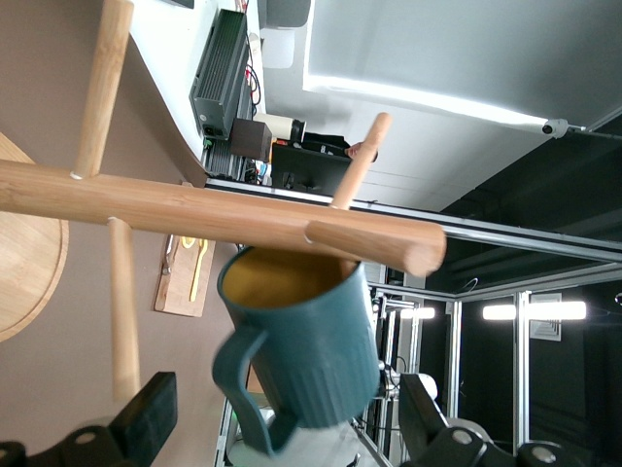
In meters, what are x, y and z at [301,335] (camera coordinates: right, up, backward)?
(-0.006, -0.047, -0.183)

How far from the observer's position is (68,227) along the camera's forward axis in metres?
0.348

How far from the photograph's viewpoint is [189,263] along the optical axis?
76.8 centimetres

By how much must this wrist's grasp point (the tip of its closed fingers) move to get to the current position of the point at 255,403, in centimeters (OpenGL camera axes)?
(-1.9, -1.9, -2.0)

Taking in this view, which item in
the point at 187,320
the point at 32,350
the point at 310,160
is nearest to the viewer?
the point at 32,350

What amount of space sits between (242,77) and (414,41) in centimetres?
234.6

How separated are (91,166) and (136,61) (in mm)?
370

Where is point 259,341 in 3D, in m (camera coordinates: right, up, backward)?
(-0.026, -0.050, -0.183)

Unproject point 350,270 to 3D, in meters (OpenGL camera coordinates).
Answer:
(0.019, -0.017, -0.195)

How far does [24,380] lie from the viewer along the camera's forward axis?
1.088ft

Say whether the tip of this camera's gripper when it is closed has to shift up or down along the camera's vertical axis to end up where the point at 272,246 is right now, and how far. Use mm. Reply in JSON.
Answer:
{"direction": "up", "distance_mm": 58}

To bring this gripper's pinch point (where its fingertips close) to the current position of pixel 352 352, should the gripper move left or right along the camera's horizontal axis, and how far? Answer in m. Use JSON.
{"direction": "right", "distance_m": 0.031}

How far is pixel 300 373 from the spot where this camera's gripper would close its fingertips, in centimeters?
3.0

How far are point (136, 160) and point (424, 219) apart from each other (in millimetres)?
598

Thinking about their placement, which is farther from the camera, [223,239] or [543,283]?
[543,283]

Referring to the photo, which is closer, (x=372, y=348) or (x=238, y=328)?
(x=238, y=328)

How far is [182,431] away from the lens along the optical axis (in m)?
1.016

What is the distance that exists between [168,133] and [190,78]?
143 millimetres

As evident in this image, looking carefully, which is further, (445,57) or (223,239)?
(445,57)

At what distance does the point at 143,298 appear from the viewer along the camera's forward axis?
23.29 inches

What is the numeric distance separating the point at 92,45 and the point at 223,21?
0.479 meters

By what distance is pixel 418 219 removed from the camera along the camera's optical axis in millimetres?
845

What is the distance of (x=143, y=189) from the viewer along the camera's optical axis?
17.3cm

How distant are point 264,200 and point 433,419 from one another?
115 mm

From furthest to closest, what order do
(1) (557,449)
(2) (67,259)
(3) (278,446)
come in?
(2) (67,259) > (3) (278,446) > (1) (557,449)

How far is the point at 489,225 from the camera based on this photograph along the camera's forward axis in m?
0.867

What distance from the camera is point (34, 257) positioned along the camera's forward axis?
0.311 m
